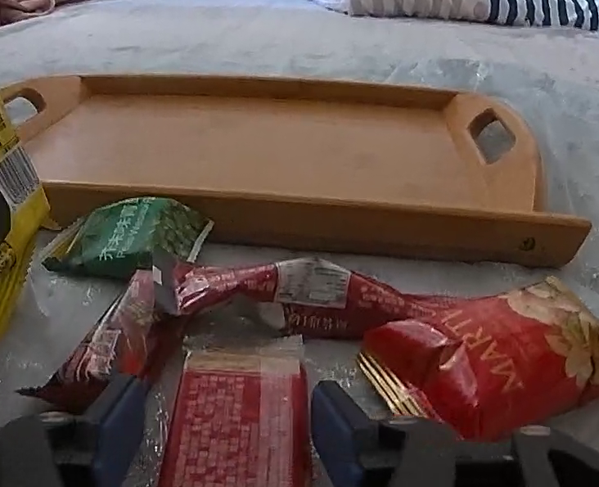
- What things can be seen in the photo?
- Wooden tray, red, green and yellow packets, gripper fingers, striped fabric
- Camera distance of the red wafer pack at pixel (236, 441)?
- 5.1 inches
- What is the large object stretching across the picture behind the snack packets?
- A wooden tray with handles
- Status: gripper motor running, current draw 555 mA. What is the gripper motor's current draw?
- The gripper motor is drawing 555 mA.
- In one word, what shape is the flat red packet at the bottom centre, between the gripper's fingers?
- Rectangular
